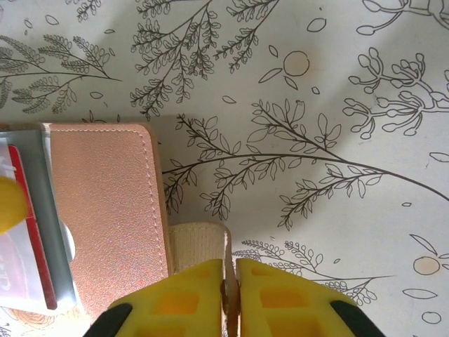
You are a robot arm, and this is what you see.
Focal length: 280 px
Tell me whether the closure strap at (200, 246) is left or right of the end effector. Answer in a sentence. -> For alignment with the closure strap at (200, 246), the direction of travel is left.
